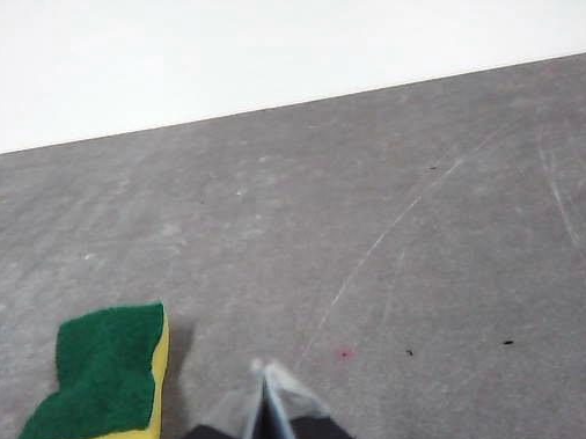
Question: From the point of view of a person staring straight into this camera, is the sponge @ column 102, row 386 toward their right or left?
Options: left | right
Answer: right

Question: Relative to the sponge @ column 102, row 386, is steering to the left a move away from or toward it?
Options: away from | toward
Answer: toward

